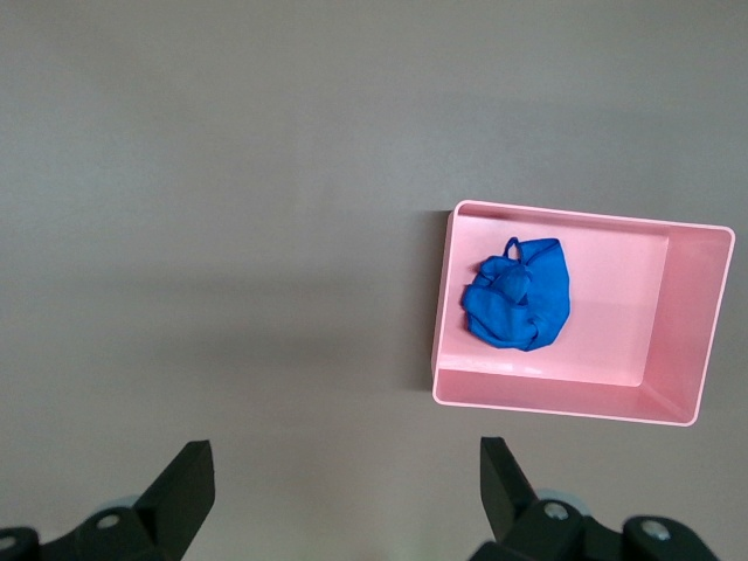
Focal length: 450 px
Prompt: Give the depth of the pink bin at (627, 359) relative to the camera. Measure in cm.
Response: 63.7 centimeters

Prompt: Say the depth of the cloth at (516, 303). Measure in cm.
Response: 58.3 centimeters

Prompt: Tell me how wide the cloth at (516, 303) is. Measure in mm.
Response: 140 millimeters

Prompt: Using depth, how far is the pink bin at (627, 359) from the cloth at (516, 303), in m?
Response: 0.201 meters

